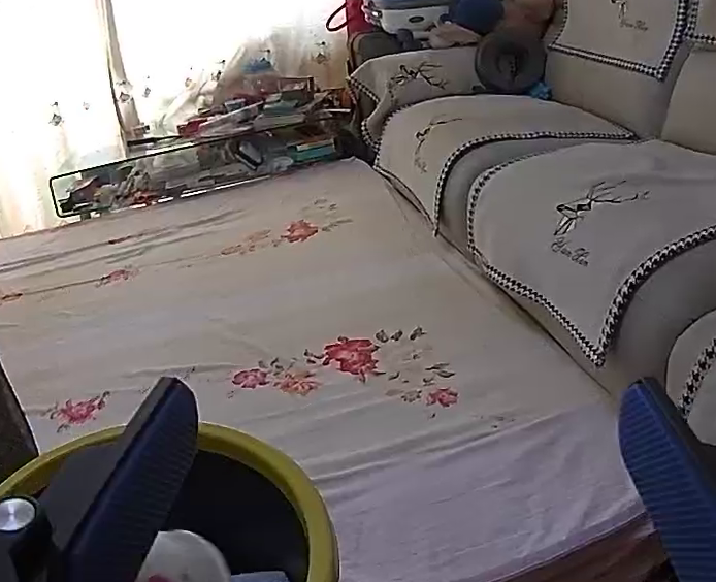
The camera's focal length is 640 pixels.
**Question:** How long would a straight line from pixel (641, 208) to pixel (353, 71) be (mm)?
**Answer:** 1661 millimetres

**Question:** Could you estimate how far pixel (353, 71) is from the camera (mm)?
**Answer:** 2401 millimetres

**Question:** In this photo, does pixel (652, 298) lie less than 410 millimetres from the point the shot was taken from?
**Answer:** No

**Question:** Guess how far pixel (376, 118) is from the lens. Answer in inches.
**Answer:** 83.5 inches

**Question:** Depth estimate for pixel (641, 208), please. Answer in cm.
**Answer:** 99.6 centimetres

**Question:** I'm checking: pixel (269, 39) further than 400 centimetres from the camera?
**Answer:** No

